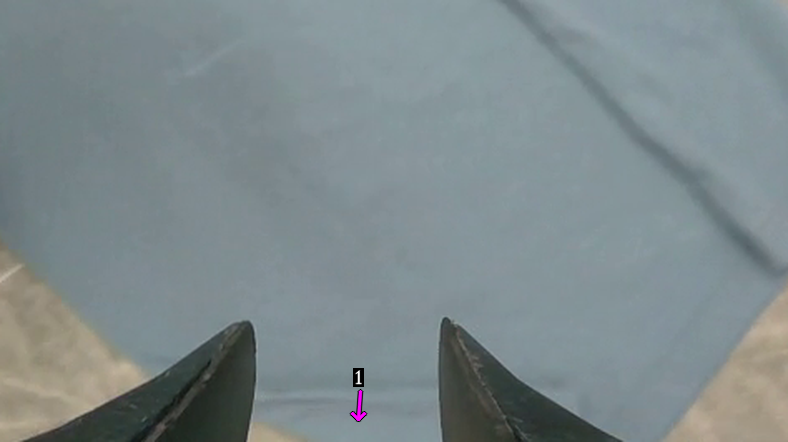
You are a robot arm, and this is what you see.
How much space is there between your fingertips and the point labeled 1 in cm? It measures 21.0 centimeters.
